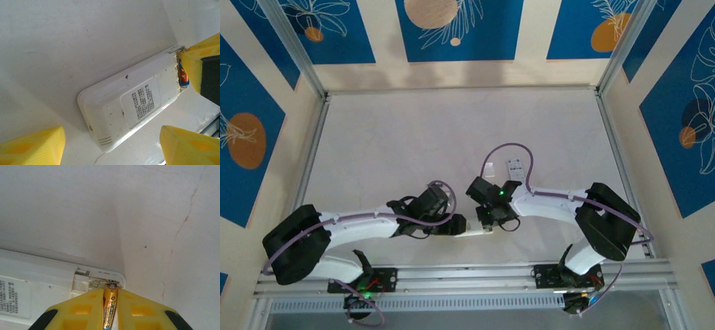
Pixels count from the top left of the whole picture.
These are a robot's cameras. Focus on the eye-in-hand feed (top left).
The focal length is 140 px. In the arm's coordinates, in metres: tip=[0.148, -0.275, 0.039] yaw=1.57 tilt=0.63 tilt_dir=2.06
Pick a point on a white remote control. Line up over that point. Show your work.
White remote control: pixel (134, 103)
Going straight down, the gripper lands at: (107, 128)
Gap right in the image ≈ 0.024 m
Gap up in the image ≈ 0.015 m
Image right, in the arm's axes = (cos(yaw), sin(yaw)) = (cos(1.57), sin(1.57)) = (0.001, 1.000)
Image up, in the arm's axes = (-sin(yaw), cos(yaw)) = (-1.000, 0.001)
Move = gap right × image right + gap up × image up = 0.024 × (0.001, 1.000) + 0.015 × (-1.000, 0.001) = (-0.015, 0.024) m
Target = tip + move = (0.148, -0.275) + (-0.015, 0.024) = (0.133, -0.251) m
Length of the move = √((-0.015)² + 0.024²) = 0.028 m
Lined up before the move (within 0.02 m)? 0.028 ≥ 0.02, so no
